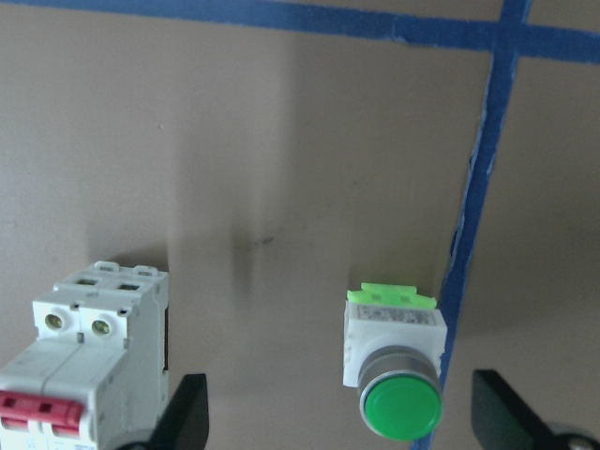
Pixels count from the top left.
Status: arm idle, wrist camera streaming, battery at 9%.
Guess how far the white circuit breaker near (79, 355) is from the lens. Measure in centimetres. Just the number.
15.3
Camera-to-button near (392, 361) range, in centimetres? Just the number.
14.4
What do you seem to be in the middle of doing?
I seem to be positioning my open gripper around the part with the round green button, perhaps to pick it up.
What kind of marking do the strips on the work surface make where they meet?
The blue strips cross each other near the top right, forming lines on the surface.
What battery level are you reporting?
My battery is at 9%.
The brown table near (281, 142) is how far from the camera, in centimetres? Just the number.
17.5
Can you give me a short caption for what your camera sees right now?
A gripper hovers above a tabletop holding a few small electrical components.
